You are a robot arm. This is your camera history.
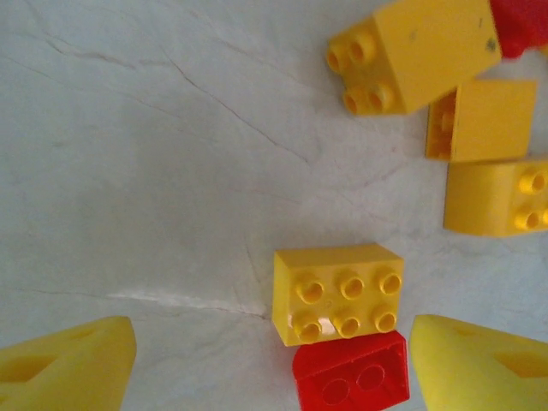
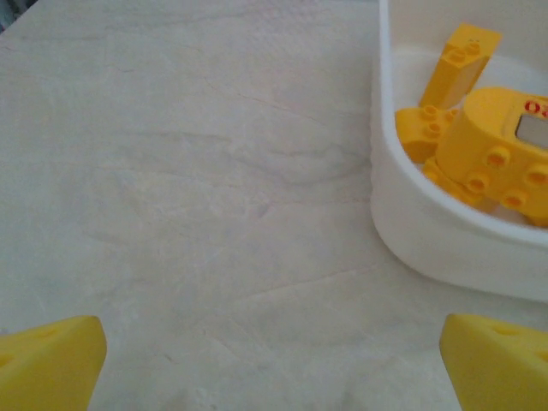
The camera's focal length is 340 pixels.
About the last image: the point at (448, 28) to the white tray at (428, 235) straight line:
8.9 inches.
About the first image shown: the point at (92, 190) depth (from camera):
4.4 inches.
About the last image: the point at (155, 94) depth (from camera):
10.0 inches.
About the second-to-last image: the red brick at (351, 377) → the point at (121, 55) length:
5.7 inches.
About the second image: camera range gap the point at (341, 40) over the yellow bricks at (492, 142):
6.6 inches.
